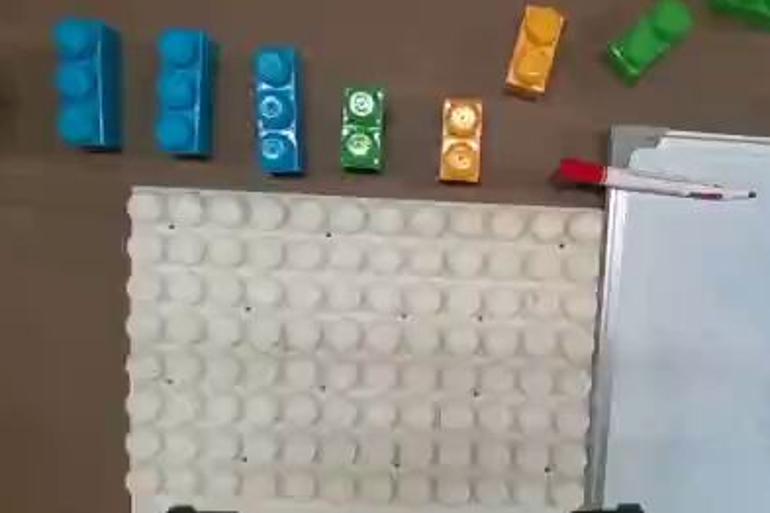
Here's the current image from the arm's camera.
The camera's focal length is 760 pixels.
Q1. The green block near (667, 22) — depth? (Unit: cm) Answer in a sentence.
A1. The camera is separated from the green block near (667, 22) by 57.5cm.

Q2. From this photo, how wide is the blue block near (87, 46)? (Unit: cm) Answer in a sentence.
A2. The blue block near (87, 46) is roughly 5.0cm across.

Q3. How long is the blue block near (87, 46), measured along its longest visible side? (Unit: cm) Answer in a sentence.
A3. Judging from the image, the blue block near (87, 46) is about 9.4cm long.

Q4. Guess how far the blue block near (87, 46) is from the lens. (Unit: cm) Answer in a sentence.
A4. The blue block near (87, 46) is at a depth of 56.5cm.

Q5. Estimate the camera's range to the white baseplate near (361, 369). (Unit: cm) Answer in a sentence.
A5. The image puts the white baseplate near (361, 369) at a depth of 61.2cm.

